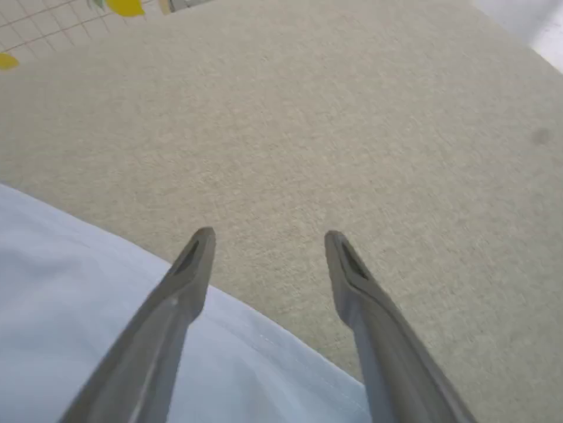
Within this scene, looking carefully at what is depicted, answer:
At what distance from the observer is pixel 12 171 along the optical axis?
0.658ft

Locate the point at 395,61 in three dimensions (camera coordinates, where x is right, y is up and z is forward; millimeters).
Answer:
(97, 128, 253)

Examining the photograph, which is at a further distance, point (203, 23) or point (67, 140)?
point (203, 23)

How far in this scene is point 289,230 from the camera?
178 mm

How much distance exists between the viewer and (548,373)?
14.7 cm

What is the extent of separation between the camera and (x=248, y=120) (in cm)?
21.8

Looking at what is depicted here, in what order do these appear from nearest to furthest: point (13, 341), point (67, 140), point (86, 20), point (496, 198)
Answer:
1. point (13, 341)
2. point (496, 198)
3. point (67, 140)
4. point (86, 20)

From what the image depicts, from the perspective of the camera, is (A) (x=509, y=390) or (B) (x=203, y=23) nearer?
(A) (x=509, y=390)

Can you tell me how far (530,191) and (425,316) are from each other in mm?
112

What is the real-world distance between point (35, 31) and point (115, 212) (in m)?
0.794

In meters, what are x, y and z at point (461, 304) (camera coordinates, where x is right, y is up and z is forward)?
(0.098, -0.050, 0.163)

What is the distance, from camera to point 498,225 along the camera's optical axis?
7.18 inches

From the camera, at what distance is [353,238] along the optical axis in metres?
0.178

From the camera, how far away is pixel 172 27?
29.3 cm

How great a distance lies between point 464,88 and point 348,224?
0.157 m

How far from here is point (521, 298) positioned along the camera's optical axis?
164 mm

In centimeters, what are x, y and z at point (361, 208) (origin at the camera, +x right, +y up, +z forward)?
(5.0, 0.2, 18.6)

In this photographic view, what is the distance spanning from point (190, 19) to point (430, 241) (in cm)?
31.4

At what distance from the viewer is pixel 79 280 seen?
0.159 meters

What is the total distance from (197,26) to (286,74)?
126 millimetres

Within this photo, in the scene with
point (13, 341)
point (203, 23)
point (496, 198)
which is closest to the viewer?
point (13, 341)

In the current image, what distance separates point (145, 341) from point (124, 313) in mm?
108

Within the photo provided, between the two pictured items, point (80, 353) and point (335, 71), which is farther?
point (335, 71)
